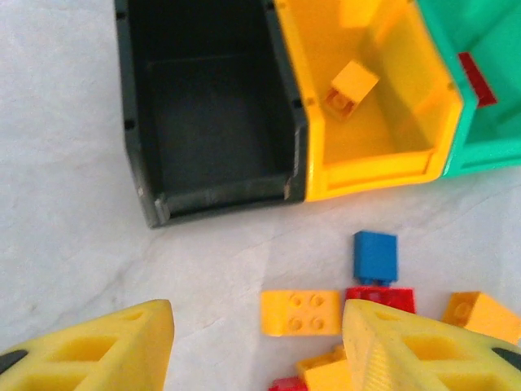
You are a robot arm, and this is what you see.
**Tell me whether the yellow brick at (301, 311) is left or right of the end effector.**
right

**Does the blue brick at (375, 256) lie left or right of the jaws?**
right

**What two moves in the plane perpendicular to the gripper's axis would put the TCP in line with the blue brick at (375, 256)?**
9.7cm right, 8.4cm down

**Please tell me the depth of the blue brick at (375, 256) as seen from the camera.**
25.8cm

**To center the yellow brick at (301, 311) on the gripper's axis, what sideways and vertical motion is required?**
3.3cm right, 10.7cm down

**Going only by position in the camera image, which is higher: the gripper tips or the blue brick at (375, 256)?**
the blue brick at (375, 256)

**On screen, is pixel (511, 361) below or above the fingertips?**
below

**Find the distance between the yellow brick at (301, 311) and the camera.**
23.5cm

